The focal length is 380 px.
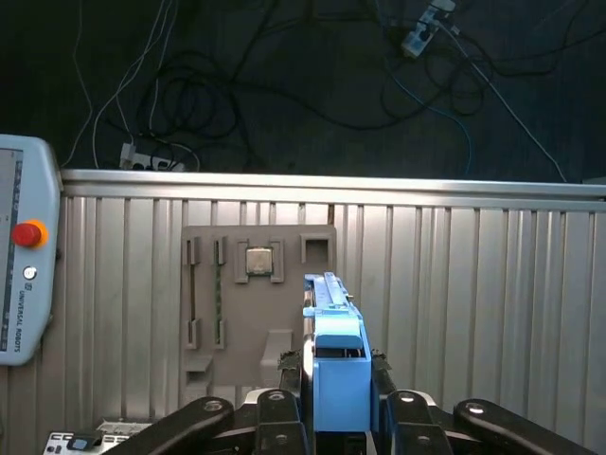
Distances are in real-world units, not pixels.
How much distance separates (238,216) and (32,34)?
56.08 inches

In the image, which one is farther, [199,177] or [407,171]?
[407,171]

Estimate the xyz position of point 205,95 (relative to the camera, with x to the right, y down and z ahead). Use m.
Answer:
(-0.346, -0.488, 1.332)

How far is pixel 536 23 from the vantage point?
4.289 ft

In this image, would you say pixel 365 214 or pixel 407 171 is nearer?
pixel 365 214

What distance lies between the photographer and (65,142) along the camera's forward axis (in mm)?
1355

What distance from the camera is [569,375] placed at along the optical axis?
0.514 meters

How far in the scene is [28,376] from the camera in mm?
514

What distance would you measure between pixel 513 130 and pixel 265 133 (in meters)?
0.883

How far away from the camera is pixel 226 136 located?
4.382ft

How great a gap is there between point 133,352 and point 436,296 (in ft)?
1.391

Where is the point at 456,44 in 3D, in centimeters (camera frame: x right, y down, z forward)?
(54.3, -66.3, 130.8)

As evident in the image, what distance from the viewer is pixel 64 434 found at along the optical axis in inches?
15.42

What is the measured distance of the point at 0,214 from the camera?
473mm

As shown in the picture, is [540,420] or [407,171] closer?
[540,420]

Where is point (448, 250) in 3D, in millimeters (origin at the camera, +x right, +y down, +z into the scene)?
(199, 25, 511)

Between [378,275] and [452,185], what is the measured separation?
158 mm

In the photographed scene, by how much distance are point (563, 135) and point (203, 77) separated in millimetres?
1304

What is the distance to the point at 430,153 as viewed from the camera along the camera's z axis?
1329mm

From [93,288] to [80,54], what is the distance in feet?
4.028

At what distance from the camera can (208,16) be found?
4.325 feet
